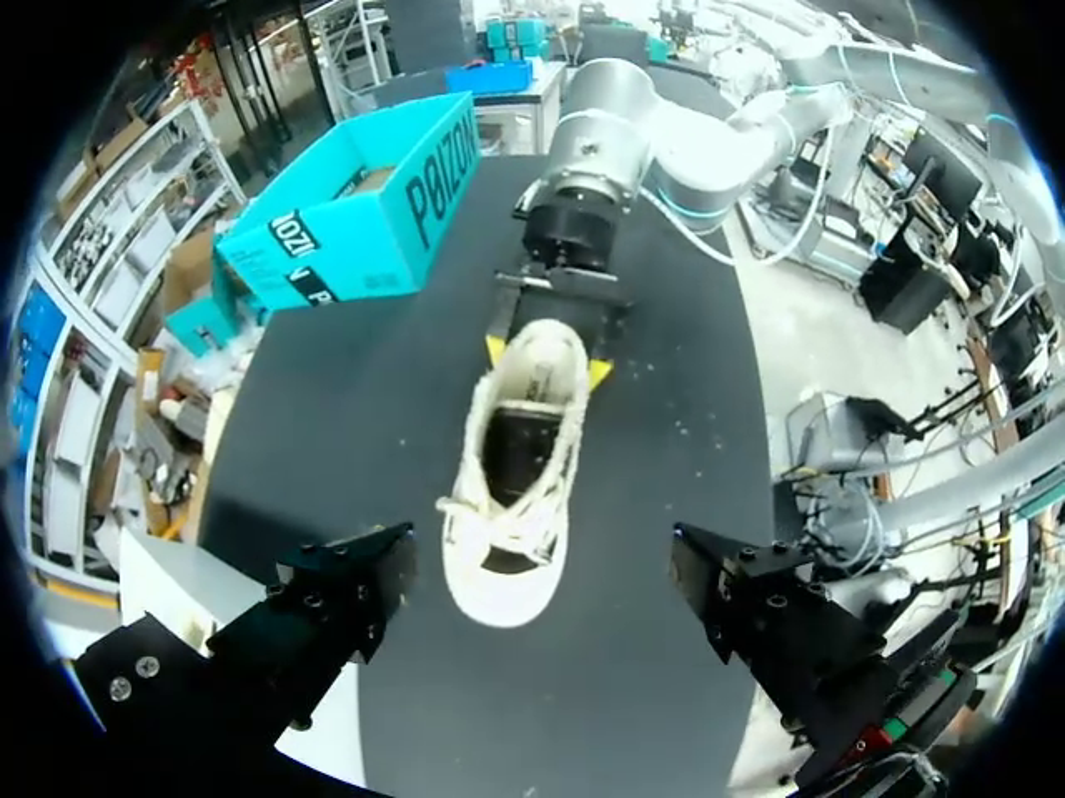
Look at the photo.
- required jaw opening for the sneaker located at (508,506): 2.9 inches
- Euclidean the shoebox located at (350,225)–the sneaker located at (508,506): 12.8 inches
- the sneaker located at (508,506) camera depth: 9.4 inches
